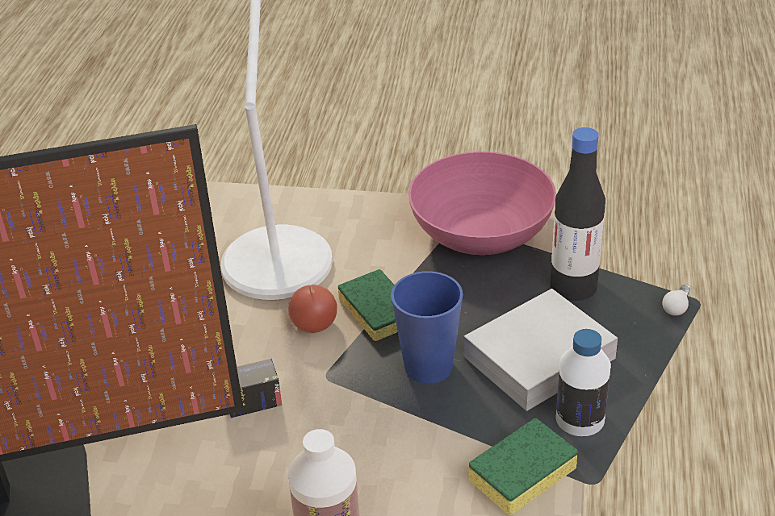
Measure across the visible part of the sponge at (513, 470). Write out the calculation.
Real span ≈ 10.5 cm
Endpoints: (483, 493), (560, 438)
Span in pixels = sqrt((560 - 483)^2 + (493 - 438)^2) = 95 px
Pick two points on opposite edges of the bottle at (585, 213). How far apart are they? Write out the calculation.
Real span ≈ 5.9 cm
Endpoints: (554, 212), (603, 215)
Span in pixels = sqrt((603 - 554)^2 + (215 - 212)^2) = 49 px
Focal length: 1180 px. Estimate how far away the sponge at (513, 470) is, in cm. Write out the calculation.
Distance from the camera = focal length * real span / span in pixels = 1180 * 10.5 / 95 = 130.4 cm
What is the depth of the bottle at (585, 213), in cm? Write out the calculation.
Distance from the camera = focal length * real span / span in pixels = 1180 * 5.9 / 49 = 142.1 cm
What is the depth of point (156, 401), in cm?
121.5
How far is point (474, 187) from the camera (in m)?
1.658
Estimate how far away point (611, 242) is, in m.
2.801
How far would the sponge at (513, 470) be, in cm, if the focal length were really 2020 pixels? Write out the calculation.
Distance from the camera = focal length * real span / span in pixels = 2020 * 10.5 / 95 = 223.3 cm
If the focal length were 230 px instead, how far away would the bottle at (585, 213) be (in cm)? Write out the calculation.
Distance from the camera = focal length * real span / span in pixels = 230 * 5.9 / 49 = 27.7 cm
